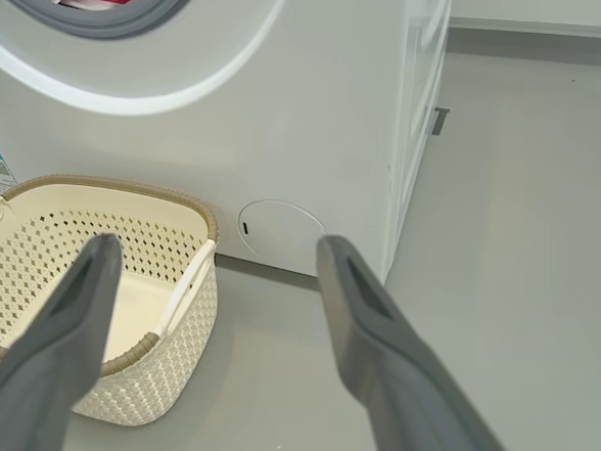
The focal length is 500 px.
**Question:** The spot at pixel (173, 274) — depth?
1) 86.7 centimeters
2) 35.8 centimeters
3) 55.7 centimeters
4) 23.0 centimeters
**Answer:** 3

**Question:** the depth at the spot at pixel (240, 446)?
1) 105.3 centimeters
2) 164.2 centimeters
3) 43.3 centimeters
4) 67.5 centimeters
**Answer:** 3

**Question:** Quick one: depth of the spot at pixel (416, 217)?
1) 31.4 centimeters
2) 135.8 centimeters
3) 65.3 centimeters
**Answer:** 3

